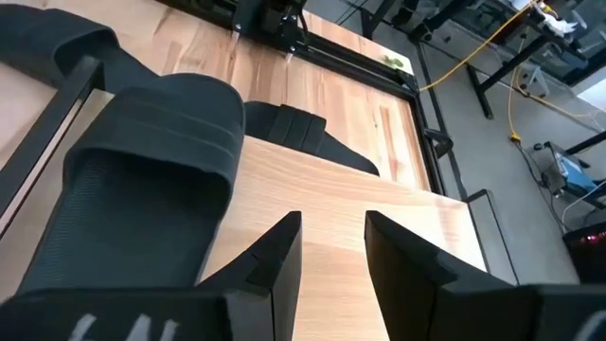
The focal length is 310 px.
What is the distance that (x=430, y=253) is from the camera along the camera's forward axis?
0.072m

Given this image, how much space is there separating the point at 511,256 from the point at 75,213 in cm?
244.0

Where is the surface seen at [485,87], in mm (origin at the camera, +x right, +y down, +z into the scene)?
(1786, -848, 3068)

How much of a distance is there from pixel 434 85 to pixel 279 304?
3.020 meters

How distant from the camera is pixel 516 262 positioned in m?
2.011

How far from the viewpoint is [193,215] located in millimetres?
193

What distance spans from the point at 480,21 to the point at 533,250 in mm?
2733

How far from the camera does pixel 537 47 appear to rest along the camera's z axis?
2.638m

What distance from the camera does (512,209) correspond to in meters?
2.309

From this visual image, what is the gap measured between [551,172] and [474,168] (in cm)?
98.4

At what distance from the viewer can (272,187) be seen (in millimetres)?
260

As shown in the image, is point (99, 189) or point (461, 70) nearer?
point (99, 189)

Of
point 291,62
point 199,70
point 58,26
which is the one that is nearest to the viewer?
point 58,26

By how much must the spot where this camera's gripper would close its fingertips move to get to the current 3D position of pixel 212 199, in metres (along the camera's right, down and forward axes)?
(-0.071, -0.001, 0.084)

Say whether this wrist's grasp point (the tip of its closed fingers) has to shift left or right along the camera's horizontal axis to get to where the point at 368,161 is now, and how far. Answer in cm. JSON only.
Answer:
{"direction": "right", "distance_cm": 9.1}

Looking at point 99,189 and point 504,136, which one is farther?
point 504,136

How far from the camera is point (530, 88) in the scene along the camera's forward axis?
3719 mm

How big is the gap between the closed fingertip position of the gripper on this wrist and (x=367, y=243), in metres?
0.013

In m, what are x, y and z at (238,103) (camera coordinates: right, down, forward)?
(-0.058, -0.056, 0.252)

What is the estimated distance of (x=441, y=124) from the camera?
2.432 metres

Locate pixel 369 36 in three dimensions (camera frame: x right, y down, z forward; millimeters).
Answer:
(529, -1161, 2622)

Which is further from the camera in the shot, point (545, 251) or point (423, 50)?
point (423, 50)

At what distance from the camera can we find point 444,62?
10.106 ft

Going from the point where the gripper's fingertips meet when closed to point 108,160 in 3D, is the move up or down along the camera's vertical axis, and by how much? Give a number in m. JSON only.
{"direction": "up", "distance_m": 0.025}

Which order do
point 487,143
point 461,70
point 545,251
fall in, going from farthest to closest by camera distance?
point 461,70 > point 487,143 > point 545,251

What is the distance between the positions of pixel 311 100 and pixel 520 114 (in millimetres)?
3566

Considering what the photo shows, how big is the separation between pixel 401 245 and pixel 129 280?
0.152m
